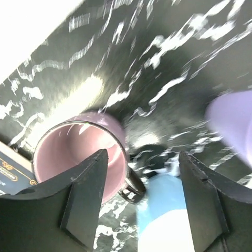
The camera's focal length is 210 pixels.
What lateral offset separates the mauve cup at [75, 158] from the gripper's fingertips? 0.096m left
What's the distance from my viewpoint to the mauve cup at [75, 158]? 0.279m
